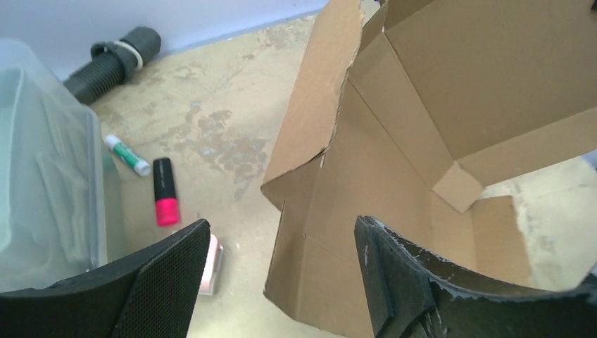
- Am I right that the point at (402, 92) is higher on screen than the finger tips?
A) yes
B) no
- A)
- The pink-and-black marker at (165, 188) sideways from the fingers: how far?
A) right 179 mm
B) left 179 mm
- B)
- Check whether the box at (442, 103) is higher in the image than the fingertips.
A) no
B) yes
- B)
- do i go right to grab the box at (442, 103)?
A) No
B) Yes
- B)
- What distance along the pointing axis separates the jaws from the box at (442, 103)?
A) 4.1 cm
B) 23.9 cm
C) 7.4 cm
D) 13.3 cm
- B)
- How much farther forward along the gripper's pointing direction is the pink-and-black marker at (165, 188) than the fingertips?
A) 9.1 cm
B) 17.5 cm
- B)
